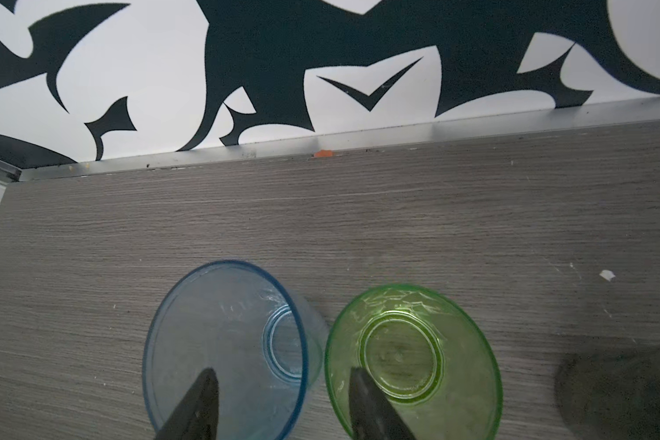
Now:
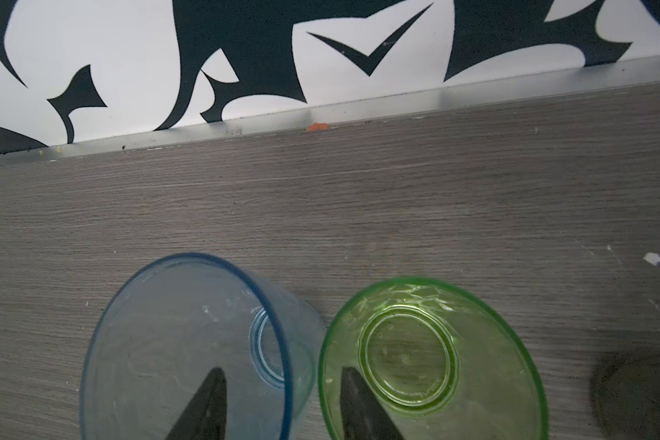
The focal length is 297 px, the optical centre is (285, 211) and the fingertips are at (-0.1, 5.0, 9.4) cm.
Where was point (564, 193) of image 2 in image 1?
[534, 217]
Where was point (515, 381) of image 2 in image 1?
[485, 376]
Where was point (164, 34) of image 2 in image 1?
[194, 74]
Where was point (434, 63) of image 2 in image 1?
[425, 102]
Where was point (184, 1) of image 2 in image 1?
[214, 49]
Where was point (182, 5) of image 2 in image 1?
[212, 52]
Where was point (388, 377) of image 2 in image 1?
[383, 374]
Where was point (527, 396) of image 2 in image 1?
[492, 389]
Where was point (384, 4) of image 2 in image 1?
[382, 56]
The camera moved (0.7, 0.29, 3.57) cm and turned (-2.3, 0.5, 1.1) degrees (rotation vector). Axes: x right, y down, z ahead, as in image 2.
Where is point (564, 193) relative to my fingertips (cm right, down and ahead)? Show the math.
Same point in image 1: (534, 217)
Lens distortion: small
Corrected for the turn = (534, 217) rotated by (2.3, -0.5, -1.1) degrees = (530, 200)
Disparity in x = 530 - 564 = -34 px
Pixels from centre = 530 - 285 = 245 px
Depth = (focal length * move right - pixels from centre * move ahead) / disparity = (297 * 0.7 - 245 * 3.57) / (-34) = (207.9 - 874.65) / (-34) = -666.75 / (-34) = 19.6 cm
Right of the camera: about 18.6 cm
Down from the camera: about -1.2 cm
From the fingertips = (right, down, depth) - fingertips = (18.6, -1.2, 19.6) - (-0.1, 5.0, 9.4) = (18.7, -6.2, 10.2) cm
If I closed now, would that point be between the fingertips? no
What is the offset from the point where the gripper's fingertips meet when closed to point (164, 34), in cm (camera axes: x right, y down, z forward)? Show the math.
Same point in image 1: (194, 74)
Lens distortion: small
Corrected for the turn = (194, 74) rotated by (2.3, -0.5, -1.1) degrees = (187, 61)
Disparity in y = 61 - 34 = 27 px
Pixels from centre = 61 - 211 = -150 px
Depth = (focal length * move down - pixels from centre * move ahead) / disparity = (297 * 0.29 - (-150) * 3.57) / 27 = (86.13 - (-535.5)) / 27 = 621.63 / 27 = 23.0 cm
Right of the camera: about -9.3 cm
Down from the camera: about -12.9 cm
From the fingertips = (right, down, depth) - fingertips = (-9.3, -12.9, 23.0) - (-0.1, 5.0, 9.4) = (-9.2, -17.9, 13.6) cm
If I closed now, would that point be between the fingertips? no
